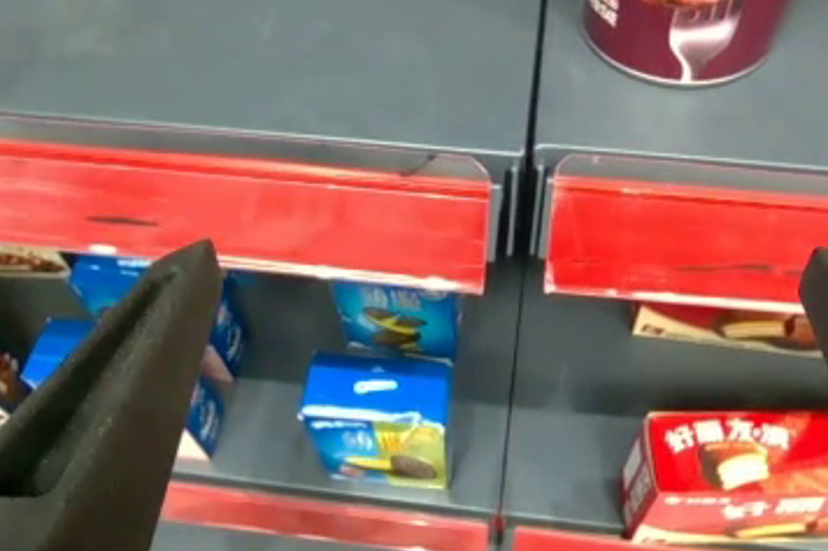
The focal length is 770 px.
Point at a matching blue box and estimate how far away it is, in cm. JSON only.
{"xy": [375, 401], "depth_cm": 51.4}
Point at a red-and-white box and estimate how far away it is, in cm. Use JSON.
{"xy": [736, 475], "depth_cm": 50.7}
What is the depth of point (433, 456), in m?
0.556
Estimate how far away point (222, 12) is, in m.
0.293
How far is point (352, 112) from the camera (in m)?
0.266
